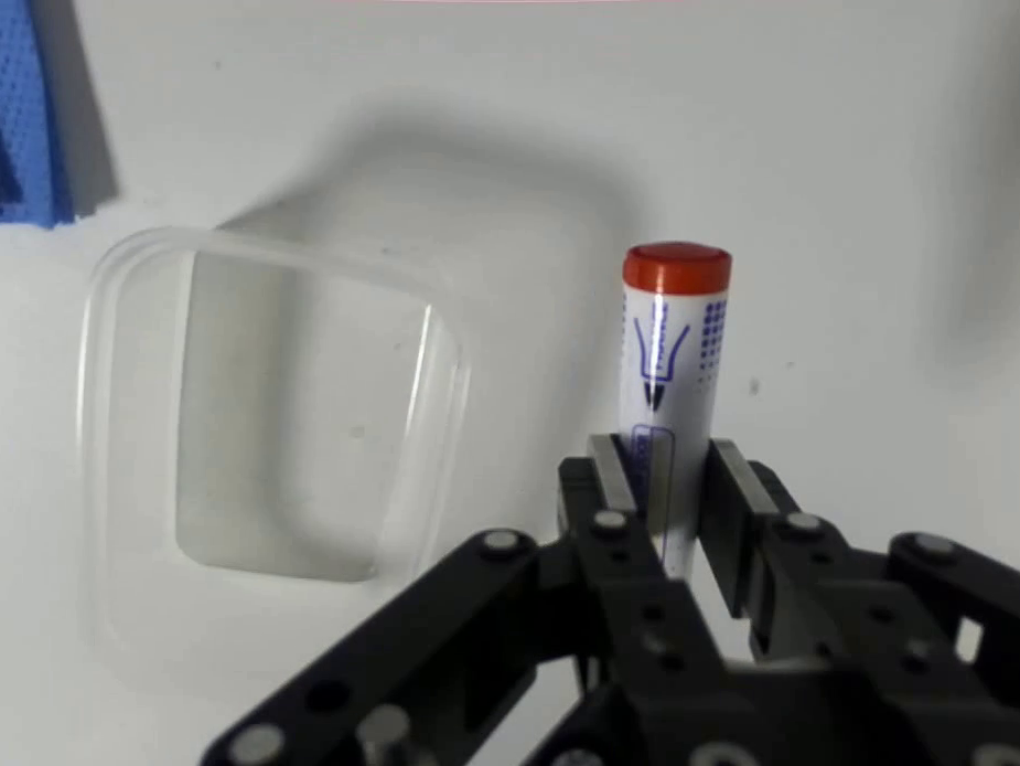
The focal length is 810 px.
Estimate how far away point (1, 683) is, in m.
0.347
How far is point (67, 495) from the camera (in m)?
0.309
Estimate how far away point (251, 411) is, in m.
0.302
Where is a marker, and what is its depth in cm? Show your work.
Position in the image: (674, 272)
Edges: (618, 403), (711, 413)
Size in pixels = √((711 − 618)² + (413 − 403)²) = 94 px
Real size ≈ 1.9 cm
Depth = focal length × real size / size in pixels = 810 × 1.9 / 94 = 16.4 cm
